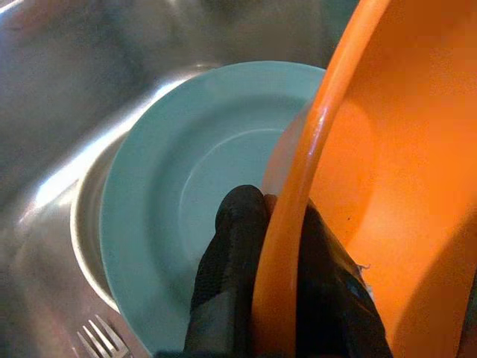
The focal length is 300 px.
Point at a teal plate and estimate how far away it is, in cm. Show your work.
Pixel: (171, 187)
Edge pixels: (119, 308), (248, 62)
Size in the image = √((248 − 119)² + (308 − 62)²) = 278 px
Physical size ≈ 19.5 cm
Depth = focal length × physical size ÷ size in the image = 300 × 19.5 ÷ 278 = 21.0 cm
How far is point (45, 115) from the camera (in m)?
0.277
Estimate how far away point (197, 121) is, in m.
0.227
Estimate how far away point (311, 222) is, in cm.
7.3
